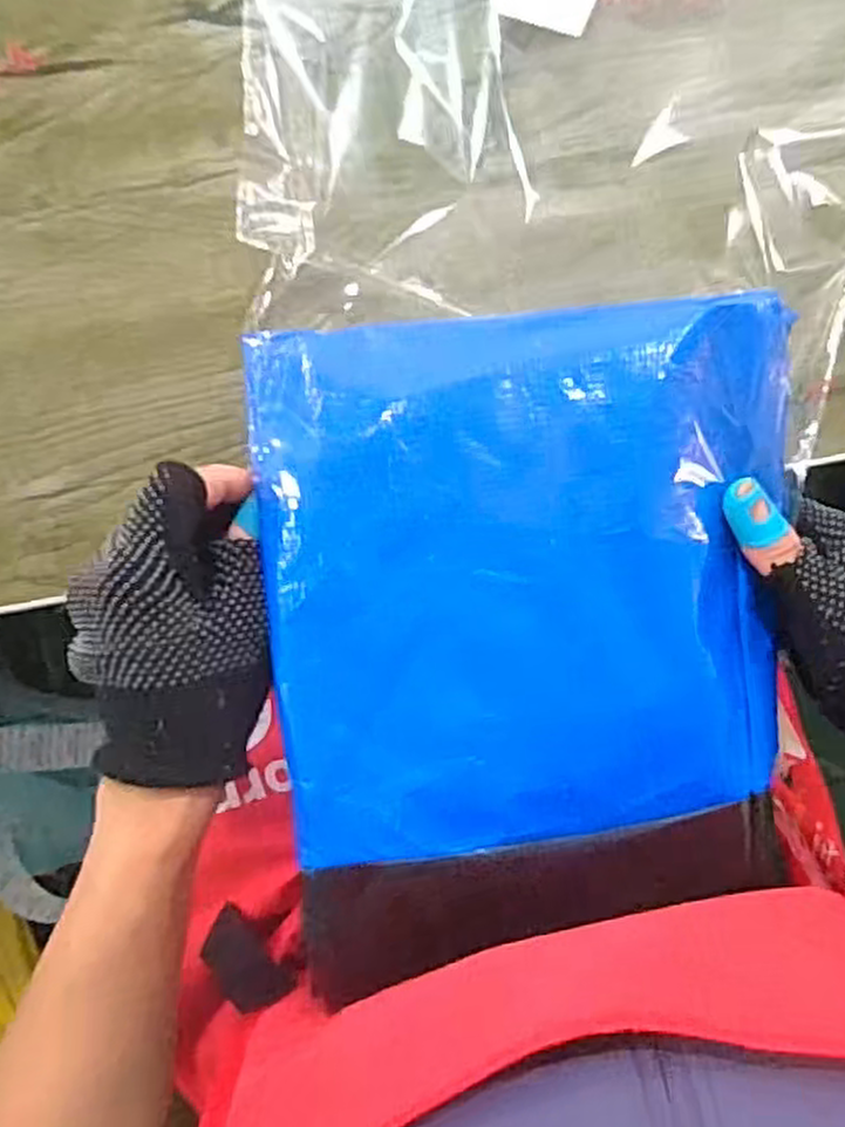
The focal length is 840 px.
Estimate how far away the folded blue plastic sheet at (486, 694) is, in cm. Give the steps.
Edge pixels: (482, 316), (477, 954)
Physical size ~ 24.9 cm
Size in the image = sqrt((482 - 477)**2 + (954 - 316)**2) = 638 px
Distance from the camera = focal length * physical size / size in the image = 840 * 24.9 / 638 = 32.8 cm
